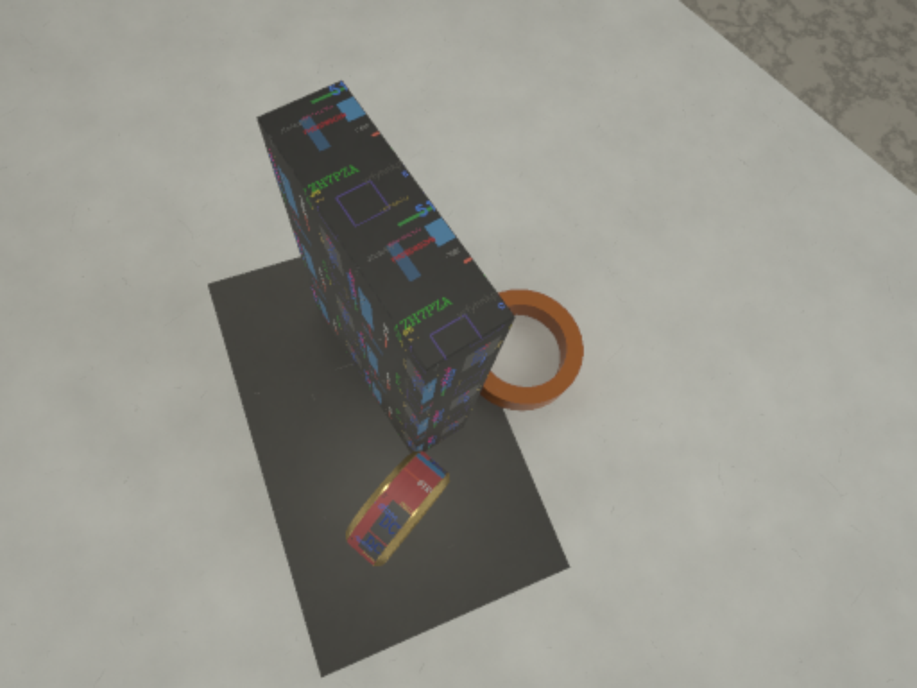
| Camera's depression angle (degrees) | 69° |
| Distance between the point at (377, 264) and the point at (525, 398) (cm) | 25.2cm |
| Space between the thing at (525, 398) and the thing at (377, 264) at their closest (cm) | 2.7cm |
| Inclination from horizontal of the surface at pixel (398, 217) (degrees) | 0° |
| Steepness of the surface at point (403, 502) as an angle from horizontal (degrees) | 2° |
